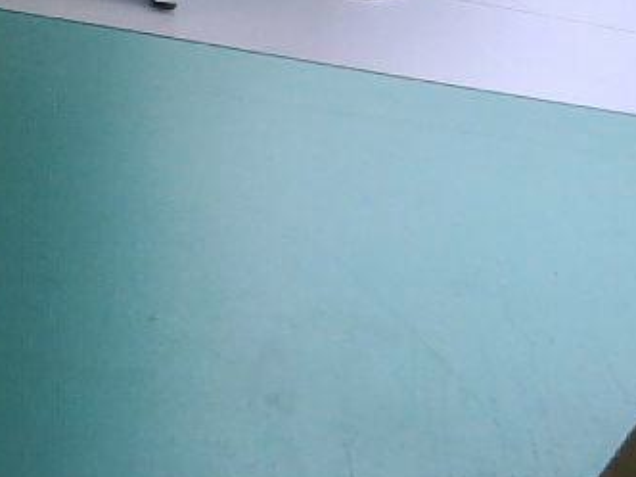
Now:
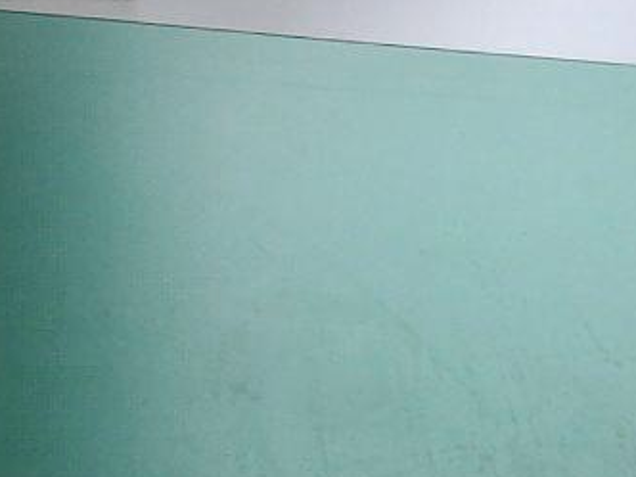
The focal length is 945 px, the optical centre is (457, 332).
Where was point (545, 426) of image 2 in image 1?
[565, 461]
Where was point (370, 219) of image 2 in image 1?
[407, 247]
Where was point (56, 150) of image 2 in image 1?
[110, 158]
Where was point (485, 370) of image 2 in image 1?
[510, 403]
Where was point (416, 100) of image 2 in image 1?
[457, 137]
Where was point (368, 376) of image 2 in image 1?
[397, 399]
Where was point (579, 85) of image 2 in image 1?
[614, 134]
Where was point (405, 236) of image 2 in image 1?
[439, 267]
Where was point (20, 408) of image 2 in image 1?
[62, 404]
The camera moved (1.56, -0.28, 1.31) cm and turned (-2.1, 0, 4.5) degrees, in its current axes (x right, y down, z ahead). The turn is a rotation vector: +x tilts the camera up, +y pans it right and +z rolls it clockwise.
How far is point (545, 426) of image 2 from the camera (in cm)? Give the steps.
Same point in image 1: (565, 461)
Lens distortion: small
Corrected for the turn = (565, 461) rotated by (2.1, 0, -4.5) degrees = (573, 417)
Parallax in x = 573 − 545 = 28 px
Pixels from centre = 573 − 457 = 116 px
Depth = (focal length × move right − pixels from centre × move ahead) ÷ parallax = (945 × 1.56 − 116 × 1.31) ÷ 28 = (1474.2 − 151.96) ÷ 28 = 1322.24 ÷ 28 = 47.2 cm
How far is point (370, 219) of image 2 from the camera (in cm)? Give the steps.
Same point in image 1: (407, 247)
Lens distortion: small
Corrected for the turn = (407, 247) rotated by (2.1, 0, -4.5) degrees = (399, 216)
Parallax in x = 399 − 370 = 29 px
Pixels from centre = 399 − 457 = -58 px
Depth = (focal length × move right − pixels from centre × move ahead) ÷ parallax = (945 × 1.56 − (-58) × 1.31) ÷ 29 = (1474.2 − (-75.98)) ÷ 29 = 1550.18 ÷ 29 = 53.5 cm
